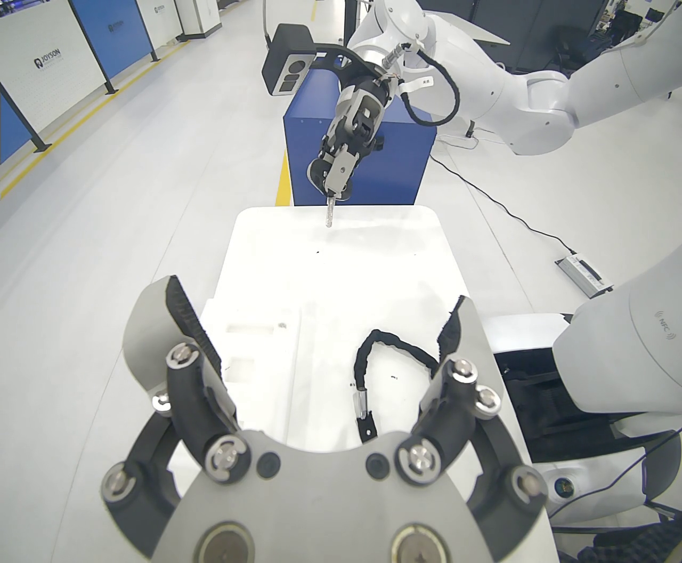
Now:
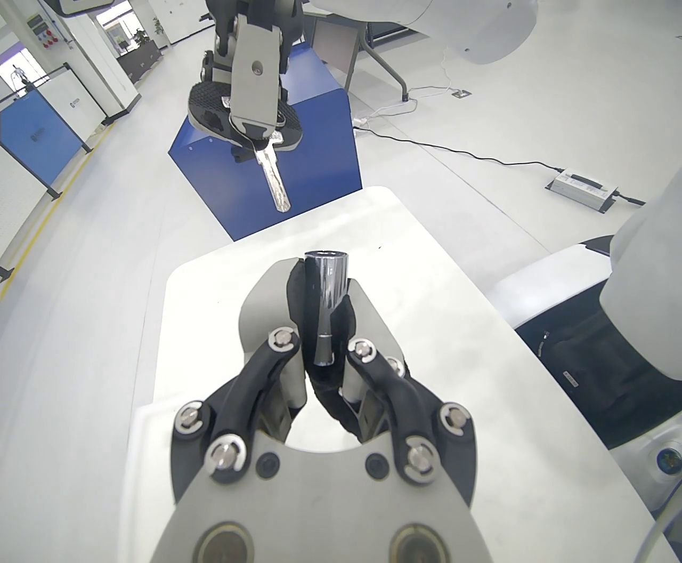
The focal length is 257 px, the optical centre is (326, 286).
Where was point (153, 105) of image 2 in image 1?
[230, 40]
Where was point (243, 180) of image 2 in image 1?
hidden
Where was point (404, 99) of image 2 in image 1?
[467, 135]
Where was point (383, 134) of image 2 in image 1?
[437, 159]
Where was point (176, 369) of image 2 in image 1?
[235, 285]
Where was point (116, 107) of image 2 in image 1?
[195, 27]
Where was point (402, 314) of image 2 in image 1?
[417, 307]
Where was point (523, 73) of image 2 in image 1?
[579, 154]
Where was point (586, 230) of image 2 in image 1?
[570, 306]
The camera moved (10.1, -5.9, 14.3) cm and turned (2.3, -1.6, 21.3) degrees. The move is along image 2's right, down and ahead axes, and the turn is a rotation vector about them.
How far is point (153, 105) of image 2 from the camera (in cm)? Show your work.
Match in image 1: (230, 40)
Lens distortion: too large to triangulate
Depth by eye ≈ 442.4 cm
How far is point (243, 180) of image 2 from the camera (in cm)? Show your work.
Match in image 1: hidden, so can't triangulate
Depth by eye ≈ 61.3 cm
